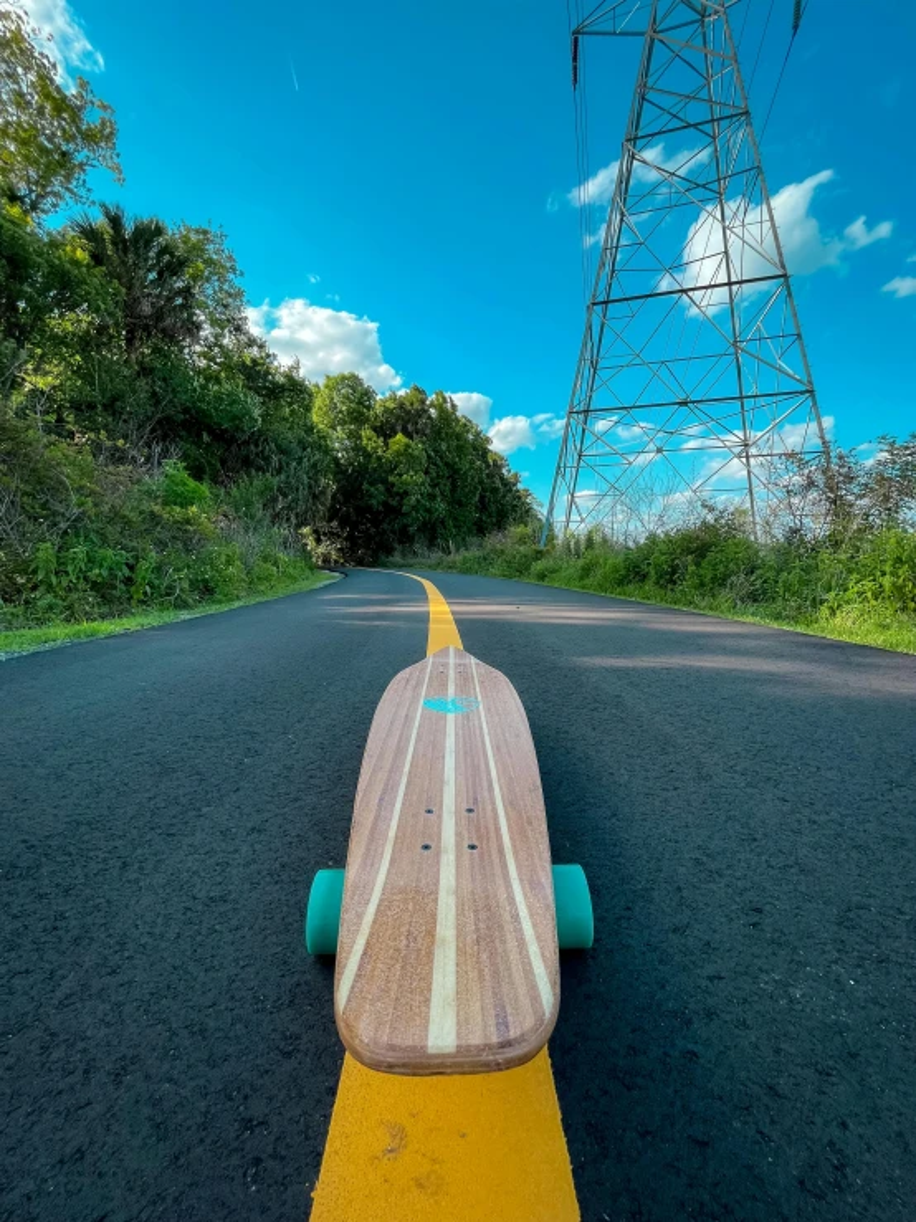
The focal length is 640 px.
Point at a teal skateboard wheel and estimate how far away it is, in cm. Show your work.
Pixel: (324, 911)
Opposite edges: (319, 953), (329, 870)
Span in pixels = sqrt((329 - 319)^2 + (953 - 870)^2) = 84 px
Real span: about 7.7 cm
Distance = focal length * real span / span in pixels = 640 * 7.7 / 84 = 58.7 cm
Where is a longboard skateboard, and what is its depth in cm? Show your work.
Pixel: (447, 882)
Opposite edges: (443, 1070), (453, 650)
Span in pixels = sqrt((453 - 443)^2 + (1070 - 650)^2) = 420 px
Real span: about 37.3 cm
Distance = focal length * real span / span in pixels = 640 * 37.3 / 420 = 56.8 cm
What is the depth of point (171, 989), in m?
0.566
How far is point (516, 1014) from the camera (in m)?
0.473
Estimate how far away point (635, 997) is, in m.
0.564
